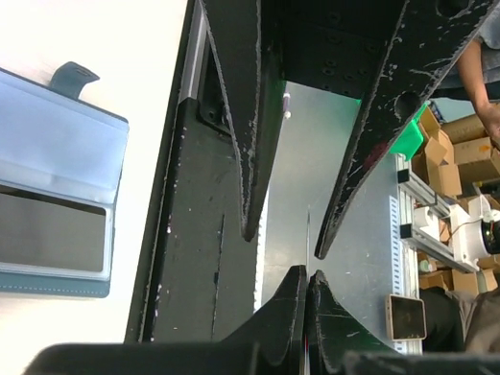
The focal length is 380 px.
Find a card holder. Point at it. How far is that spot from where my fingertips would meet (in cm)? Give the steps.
Where the fingertips would meet: pixel (305, 279), depth ≈ 14.9 cm
Card holder: pixel (59, 148), depth ≈ 27.9 cm
Ahead = object depth − fingertip depth = 27.9 − 14.9 = 13.0 cm
Right of the fingertips ≈ -18.5 cm
Down from the fingertips ≈ -8.1 cm
Distance = √(ahead² + right² + down²) = √(13.0² + (-18.5)² + (-8.1)²) = 24.0 cm
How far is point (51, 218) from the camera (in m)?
0.27
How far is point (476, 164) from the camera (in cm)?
445.0
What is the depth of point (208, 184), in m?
0.40
